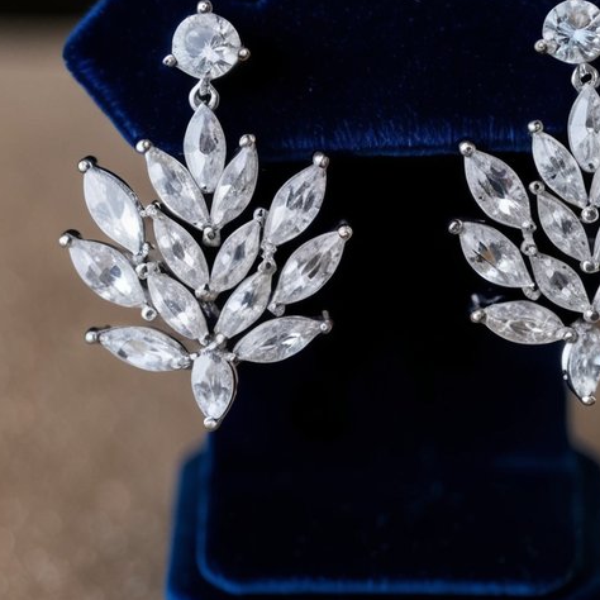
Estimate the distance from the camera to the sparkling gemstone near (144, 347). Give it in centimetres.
19.3
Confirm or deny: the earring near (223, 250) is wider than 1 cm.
Yes.
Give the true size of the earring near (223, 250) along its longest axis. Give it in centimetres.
3.4
